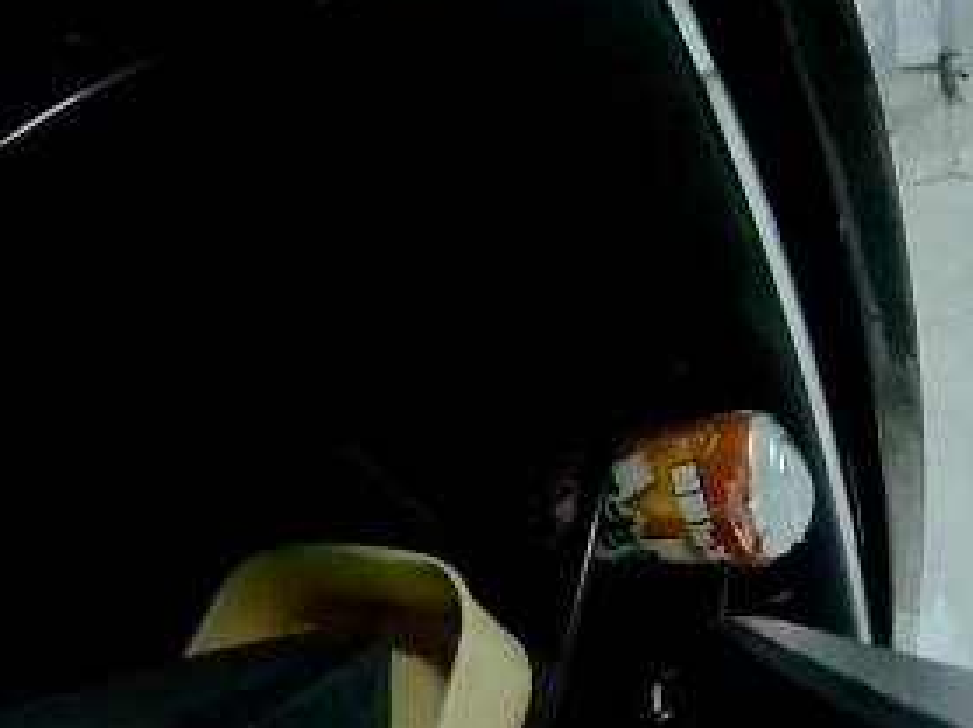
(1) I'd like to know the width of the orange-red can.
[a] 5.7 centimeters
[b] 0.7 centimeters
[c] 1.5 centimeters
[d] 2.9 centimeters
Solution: [a] 5.7 centimeters
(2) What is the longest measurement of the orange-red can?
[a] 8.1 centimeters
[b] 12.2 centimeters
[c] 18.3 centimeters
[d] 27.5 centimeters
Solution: [a] 8.1 centimeters
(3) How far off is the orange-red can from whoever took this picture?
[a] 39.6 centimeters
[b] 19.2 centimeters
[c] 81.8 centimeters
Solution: [b] 19.2 centimeters
